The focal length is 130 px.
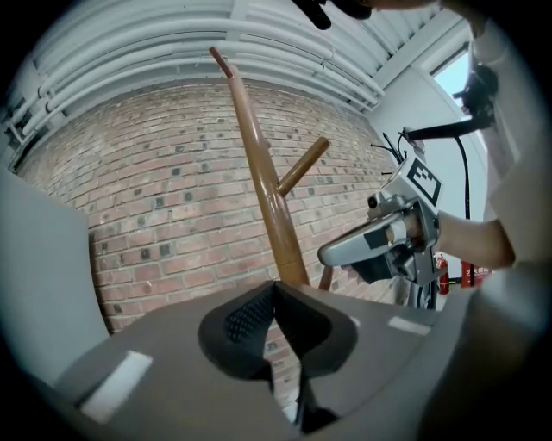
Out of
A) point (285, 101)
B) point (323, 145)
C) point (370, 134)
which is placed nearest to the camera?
point (323, 145)

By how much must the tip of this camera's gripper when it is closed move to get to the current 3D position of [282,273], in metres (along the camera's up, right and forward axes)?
(-0.007, 0.001, 0.029)

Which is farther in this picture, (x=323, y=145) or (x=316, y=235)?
(x=316, y=235)

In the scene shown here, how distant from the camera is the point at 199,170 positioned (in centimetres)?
46.1

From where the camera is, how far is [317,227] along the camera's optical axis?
1.907 feet

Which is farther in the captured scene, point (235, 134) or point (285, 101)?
point (285, 101)

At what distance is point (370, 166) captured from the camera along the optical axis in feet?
3.099

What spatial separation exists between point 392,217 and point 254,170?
0.170 metres

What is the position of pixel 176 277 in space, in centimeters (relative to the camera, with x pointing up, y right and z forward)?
(-19.4, -32.7, 35.2)

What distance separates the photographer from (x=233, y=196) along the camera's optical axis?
485mm

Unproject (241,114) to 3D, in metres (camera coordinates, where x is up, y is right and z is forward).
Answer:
(0.174, -0.053, 0.177)

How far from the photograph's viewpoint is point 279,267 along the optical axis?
5.49 inches

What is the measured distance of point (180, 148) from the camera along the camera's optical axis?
452 millimetres

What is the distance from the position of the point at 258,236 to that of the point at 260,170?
35.1 centimetres

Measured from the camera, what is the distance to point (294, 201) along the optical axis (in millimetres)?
572

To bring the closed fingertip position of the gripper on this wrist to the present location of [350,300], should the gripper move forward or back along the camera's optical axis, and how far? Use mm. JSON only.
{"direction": "back", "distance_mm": 47}

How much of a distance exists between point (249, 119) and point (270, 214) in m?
0.158

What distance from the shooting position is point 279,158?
605 mm

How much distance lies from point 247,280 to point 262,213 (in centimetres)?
36.4

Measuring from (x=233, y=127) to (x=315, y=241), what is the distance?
0.695 metres

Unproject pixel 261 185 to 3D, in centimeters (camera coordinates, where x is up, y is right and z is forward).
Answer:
(4.1, -1.5, 15.2)

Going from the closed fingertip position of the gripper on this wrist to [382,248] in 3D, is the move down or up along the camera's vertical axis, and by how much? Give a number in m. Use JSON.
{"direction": "up", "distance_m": 0.024}

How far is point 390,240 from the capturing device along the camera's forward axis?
111 millimetres

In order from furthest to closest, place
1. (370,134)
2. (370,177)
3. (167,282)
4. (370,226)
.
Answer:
(370,134), (370,177), (167,282), (370,226)

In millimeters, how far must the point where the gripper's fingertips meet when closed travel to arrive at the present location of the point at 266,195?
93

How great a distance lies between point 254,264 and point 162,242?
0.337 meters

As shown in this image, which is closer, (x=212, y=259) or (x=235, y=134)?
(x=212, y=259)
